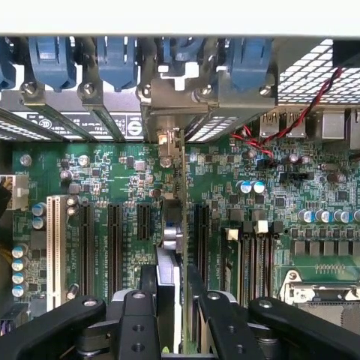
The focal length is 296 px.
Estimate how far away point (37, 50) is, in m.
0.088
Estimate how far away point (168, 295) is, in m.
0.124
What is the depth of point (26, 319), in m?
0.205
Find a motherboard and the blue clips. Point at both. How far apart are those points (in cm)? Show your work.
Motherboard: pixel (283, 187), depth ≈ 21.2 cm
Blue clips: pixel (117, 60), depth ≈ 8.9 cm
Gap in the image plane ≈ 11.4 cm
Depth gap = 21.2 − 8.9 = 12.3 cm
Distance = √(gap in the image plane² + depth gap²) = √(11.4² + 12.3²) = 16.8 cm
